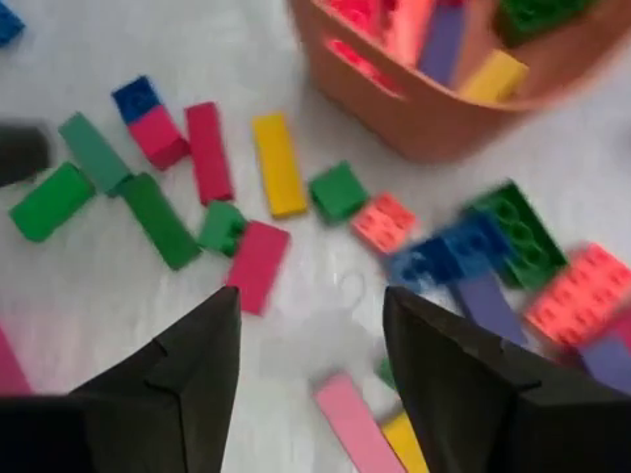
(1) Seen from the camera, in which direction would pushing the purple block near (607, 359) sideways never bring it nearer to the small green block near (55, 199): right or left?
Solution: right
(2) If a cover slid in from the right edge of the image, would the small green block near (55, 199) be hidden before or after the purple block near (607, 359)?
Solution: after
